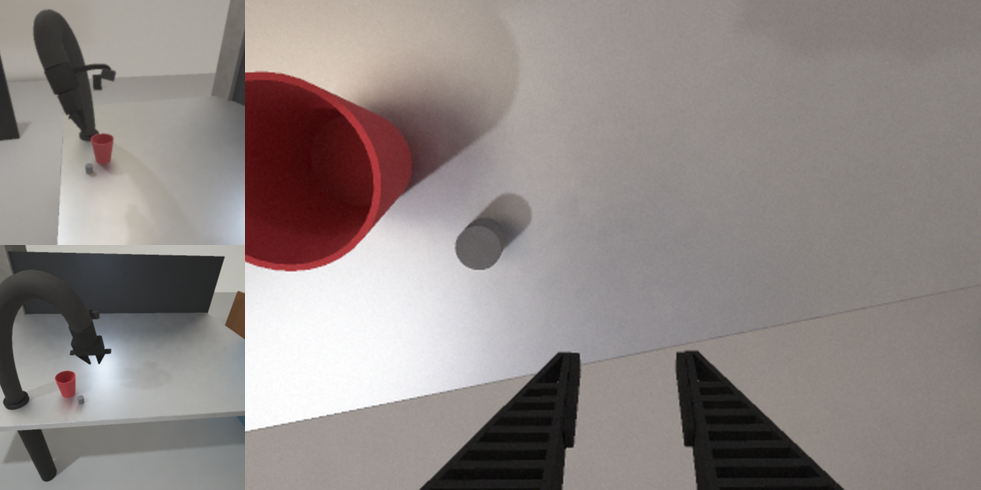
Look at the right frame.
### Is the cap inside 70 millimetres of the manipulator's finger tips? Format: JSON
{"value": false}

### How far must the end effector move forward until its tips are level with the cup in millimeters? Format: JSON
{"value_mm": 152}

